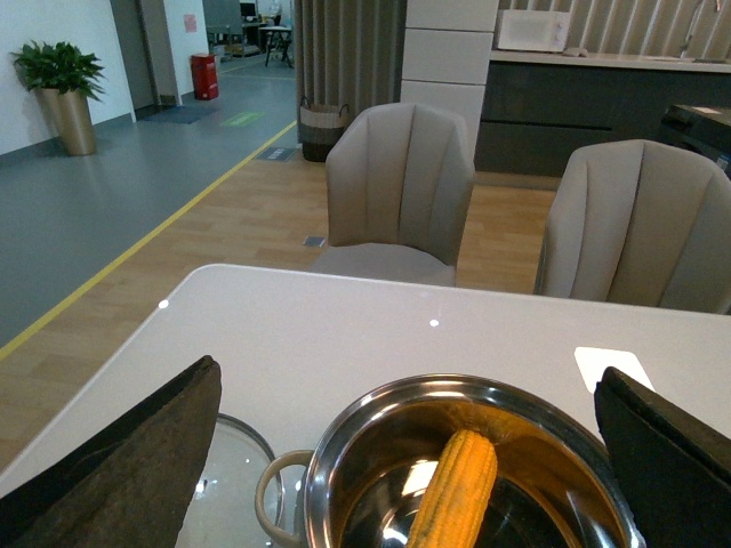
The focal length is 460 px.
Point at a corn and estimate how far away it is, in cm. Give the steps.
Location: (455, 499)
Edges: (428, 485), (486, 507)
Span in the image = sqrt((486 - 428)**2 + (507 - 485)**2) = 62 px
Actual span ~ 4.6 cm
Distance = focal length * actual span / span in the image = 460 * 4.6 / 62 = 34.1 cm
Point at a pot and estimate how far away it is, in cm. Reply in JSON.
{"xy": [556, 497], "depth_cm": 37.7}
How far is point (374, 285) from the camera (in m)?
0.810
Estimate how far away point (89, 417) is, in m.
0.536
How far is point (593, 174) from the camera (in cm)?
110.0
